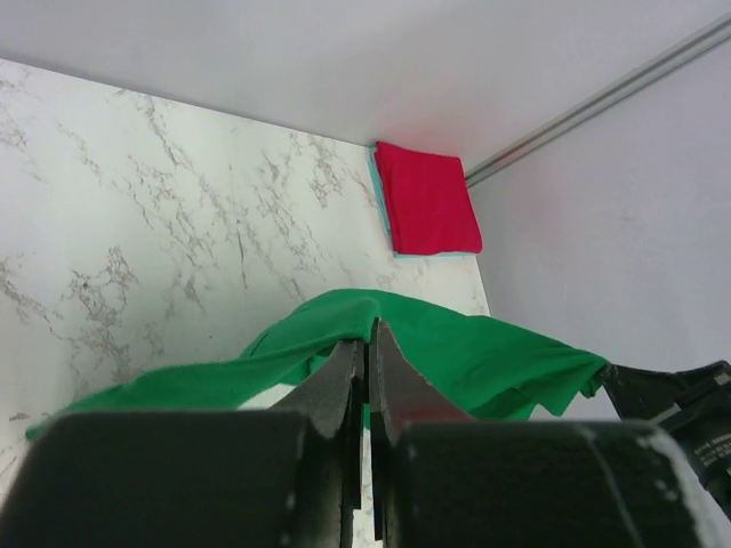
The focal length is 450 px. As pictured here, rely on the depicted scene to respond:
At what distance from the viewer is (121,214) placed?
52.4cm

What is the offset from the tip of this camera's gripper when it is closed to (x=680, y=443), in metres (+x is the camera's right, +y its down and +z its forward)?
(0.256, 0.120, 0.216)

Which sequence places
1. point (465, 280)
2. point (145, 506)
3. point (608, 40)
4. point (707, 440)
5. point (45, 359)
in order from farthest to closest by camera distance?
point (465, 280), point (608, 40), point (45, 359), point (707, 440), point (145, 506)

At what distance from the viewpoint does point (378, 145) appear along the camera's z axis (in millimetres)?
807

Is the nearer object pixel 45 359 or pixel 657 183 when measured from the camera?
pixel 45 359

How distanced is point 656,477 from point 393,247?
76.2 centimetres

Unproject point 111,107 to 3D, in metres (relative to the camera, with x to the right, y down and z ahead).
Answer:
(-0.327, -0.210, 0.554)

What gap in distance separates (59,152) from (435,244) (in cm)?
57.2

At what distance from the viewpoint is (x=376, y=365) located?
0.339 ft

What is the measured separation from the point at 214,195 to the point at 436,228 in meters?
0.403

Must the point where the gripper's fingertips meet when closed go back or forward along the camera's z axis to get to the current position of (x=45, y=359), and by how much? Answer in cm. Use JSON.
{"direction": "forward", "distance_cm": 28.8}

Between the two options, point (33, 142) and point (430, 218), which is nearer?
point (33, 142)

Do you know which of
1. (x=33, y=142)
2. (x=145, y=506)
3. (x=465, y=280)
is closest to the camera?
(x=145, y=506)

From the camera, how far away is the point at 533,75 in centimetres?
71.1

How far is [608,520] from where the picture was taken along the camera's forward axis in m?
0.029

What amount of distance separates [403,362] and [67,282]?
49.0 cm

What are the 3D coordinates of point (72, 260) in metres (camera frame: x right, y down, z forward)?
(-0.323, -0.016, 0.478)

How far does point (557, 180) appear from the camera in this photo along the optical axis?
0.873 metres

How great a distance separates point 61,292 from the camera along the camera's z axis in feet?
1.517

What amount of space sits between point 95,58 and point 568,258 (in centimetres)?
81.2

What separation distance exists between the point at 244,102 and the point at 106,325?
1.196 feet

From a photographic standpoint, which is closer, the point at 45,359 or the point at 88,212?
the point at 45,359

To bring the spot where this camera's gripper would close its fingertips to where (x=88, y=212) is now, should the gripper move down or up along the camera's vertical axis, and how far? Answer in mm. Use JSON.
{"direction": "up", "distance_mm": 90}

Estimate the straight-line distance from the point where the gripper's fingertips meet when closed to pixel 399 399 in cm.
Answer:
6.6

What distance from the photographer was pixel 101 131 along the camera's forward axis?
0.537 m

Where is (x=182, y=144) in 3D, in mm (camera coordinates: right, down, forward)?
(-256, -177, 599)

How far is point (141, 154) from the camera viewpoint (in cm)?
56.0
